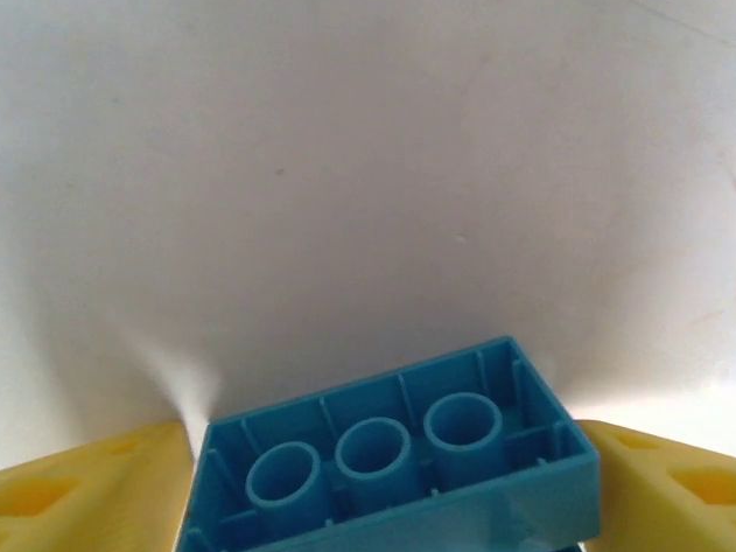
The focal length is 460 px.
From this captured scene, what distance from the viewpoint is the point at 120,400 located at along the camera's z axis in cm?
8.6

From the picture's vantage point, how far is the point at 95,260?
0.242 feet

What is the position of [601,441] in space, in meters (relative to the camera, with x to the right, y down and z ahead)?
(0.041, 0.029, 0.079)

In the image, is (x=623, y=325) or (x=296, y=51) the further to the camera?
(x=623, y=325)

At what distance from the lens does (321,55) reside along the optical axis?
0.065 m

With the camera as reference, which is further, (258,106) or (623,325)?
(623,325)

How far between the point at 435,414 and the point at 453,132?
0.048m

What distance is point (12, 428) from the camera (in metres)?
0.086

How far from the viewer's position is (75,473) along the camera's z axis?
7.2cm

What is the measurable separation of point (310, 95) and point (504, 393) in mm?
66

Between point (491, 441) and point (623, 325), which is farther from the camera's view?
point (623, 325)

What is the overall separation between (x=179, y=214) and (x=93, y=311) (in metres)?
0.024

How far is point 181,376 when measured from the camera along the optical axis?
0.280ft

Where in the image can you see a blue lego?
(391, 456)

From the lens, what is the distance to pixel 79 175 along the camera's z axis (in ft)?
0.223

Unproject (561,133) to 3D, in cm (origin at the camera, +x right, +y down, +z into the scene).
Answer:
(3.2, -2.3, 7.4)

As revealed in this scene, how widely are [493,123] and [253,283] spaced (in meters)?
0.047

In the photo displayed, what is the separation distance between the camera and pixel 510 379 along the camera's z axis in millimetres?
90
